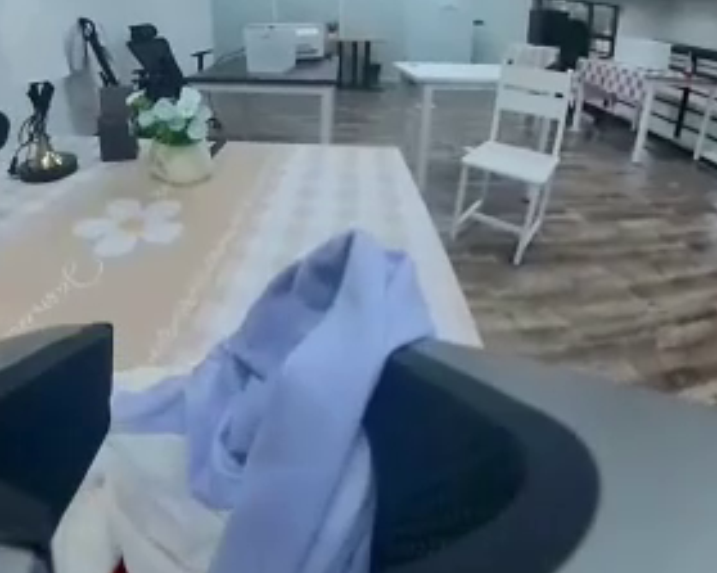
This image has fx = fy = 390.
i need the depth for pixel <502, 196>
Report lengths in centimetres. I'd estimate 241.5 centimetres.
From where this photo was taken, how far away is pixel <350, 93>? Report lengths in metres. It's about 4.684 metres away.
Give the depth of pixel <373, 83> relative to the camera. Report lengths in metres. Its depth is about 5.226 metres.
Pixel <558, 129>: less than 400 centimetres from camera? yes
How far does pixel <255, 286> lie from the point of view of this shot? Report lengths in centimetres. Around 45.5 centimetres.
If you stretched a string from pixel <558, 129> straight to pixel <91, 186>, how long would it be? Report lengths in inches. ~78.7 inches
